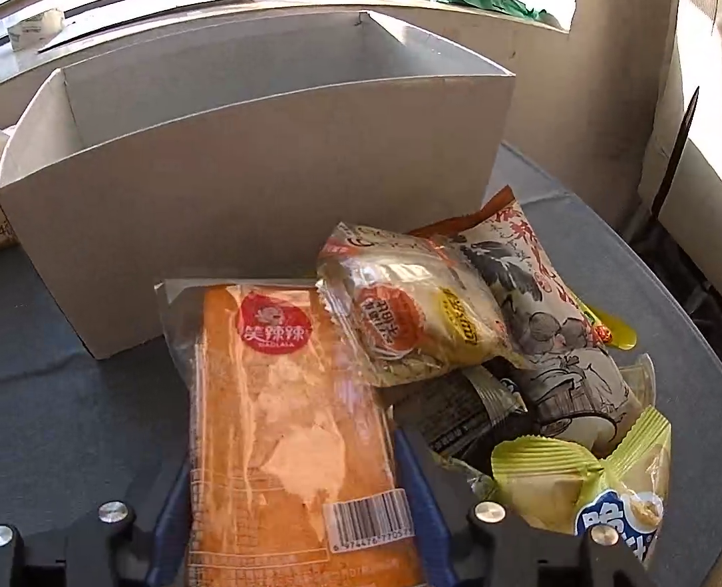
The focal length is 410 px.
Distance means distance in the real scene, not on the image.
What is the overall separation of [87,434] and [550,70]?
0.783 m

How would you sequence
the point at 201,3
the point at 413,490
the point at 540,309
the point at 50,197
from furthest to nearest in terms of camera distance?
1. the point at 201,3
2. the point at 540,309
3. the point at 50,197
4. the point at 413,490

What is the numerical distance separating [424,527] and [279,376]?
0.189 ft

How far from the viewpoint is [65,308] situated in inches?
6.20

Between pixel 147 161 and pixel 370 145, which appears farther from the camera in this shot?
pixel 370 145

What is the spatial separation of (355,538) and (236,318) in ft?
0.246

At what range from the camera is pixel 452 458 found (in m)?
0.137

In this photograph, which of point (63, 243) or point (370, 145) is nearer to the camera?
point (63, 243)

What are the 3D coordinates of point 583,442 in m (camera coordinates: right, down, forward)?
(0.101, 0.062, 0.154)

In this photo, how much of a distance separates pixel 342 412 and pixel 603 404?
12.8cm

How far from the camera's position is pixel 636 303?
272 millimetres

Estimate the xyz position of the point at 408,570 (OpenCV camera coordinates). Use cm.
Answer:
(1.3, 6.3, 7.8)

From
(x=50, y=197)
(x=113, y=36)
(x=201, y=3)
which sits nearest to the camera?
(x=50, y=197)

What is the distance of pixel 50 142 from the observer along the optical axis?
7.38 inches

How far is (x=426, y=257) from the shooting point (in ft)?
0.534

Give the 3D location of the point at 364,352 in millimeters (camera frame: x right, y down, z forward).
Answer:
(1, 18, 125)

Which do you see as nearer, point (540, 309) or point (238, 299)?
point (238, 299)

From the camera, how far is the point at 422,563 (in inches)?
3.07

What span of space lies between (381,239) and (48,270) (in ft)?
0.475

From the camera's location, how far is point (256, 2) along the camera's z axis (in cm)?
37.6

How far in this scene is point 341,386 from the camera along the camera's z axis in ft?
0.375

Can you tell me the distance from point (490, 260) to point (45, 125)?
271mm

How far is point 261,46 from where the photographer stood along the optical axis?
0.308m
